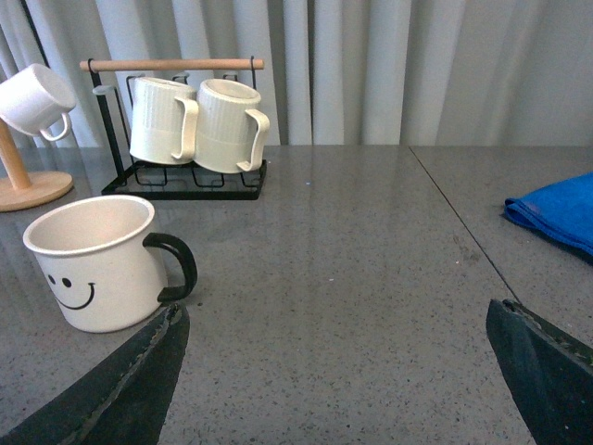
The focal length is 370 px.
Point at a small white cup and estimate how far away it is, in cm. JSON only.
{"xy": [165, 106], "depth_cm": 44.8}
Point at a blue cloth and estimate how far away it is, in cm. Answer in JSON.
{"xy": [559, 209], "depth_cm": 43.1}
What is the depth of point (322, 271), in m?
0.37
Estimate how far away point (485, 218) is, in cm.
46.5
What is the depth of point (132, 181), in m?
0.59
